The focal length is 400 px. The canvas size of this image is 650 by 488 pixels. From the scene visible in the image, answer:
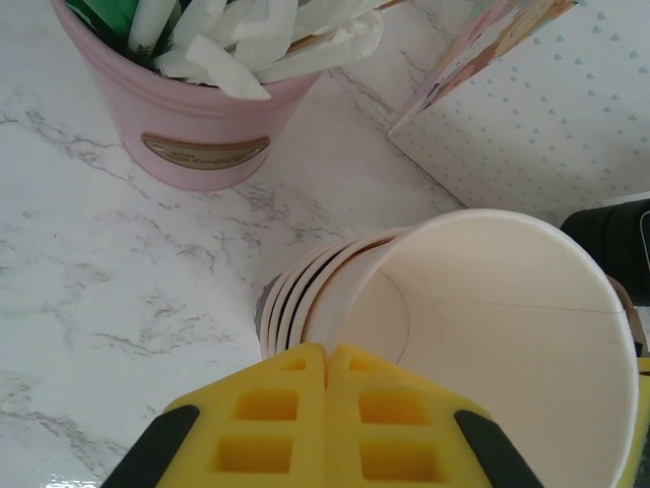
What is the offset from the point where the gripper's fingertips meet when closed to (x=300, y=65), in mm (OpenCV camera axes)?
(-7, -78, 12)

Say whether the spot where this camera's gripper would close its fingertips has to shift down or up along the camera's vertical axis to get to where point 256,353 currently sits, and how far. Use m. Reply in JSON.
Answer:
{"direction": "down", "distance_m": 0.046}

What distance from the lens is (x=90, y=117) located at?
0.25 meters

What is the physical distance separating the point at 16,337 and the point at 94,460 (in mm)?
86

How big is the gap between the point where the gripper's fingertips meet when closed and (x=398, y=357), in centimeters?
10.9

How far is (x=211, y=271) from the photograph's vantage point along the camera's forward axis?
266 mm

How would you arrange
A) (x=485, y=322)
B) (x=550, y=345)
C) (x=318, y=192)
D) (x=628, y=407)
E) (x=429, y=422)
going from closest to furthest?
(x=429, y=422), (x=628, y=407), (x=550, y=345), (x=485, y=322), (x=318, y=192)

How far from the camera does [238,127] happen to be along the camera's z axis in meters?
0.16

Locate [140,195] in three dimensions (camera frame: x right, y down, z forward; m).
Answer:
(-0.118, -0.030, 0.256)

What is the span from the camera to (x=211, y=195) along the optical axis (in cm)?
27.0

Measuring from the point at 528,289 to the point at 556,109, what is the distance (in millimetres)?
130

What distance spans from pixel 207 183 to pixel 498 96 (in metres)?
0.18

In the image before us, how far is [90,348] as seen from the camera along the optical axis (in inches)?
9.45

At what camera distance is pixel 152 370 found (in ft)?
0.82

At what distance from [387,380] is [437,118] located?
228 millimetres

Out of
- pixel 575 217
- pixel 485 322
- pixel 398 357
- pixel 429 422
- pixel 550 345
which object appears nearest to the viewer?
pixel 429 422

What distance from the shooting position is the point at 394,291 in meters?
0.20

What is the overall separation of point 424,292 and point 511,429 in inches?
2.65

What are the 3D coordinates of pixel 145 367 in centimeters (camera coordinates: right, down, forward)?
(-11.2, 7.9, 24.9)

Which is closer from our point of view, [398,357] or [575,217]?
[398,357]

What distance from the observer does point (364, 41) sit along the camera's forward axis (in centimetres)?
8.8

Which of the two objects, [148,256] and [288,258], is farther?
[288,258]

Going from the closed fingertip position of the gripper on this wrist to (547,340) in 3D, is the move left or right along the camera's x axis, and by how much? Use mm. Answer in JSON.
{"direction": "right", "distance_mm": 72}

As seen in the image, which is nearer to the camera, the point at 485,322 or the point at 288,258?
the point at 485,322

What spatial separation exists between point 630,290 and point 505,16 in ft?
0.76

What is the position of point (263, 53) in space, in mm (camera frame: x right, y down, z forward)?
(-14, -45, 93)

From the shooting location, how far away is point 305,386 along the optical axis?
0.234ft
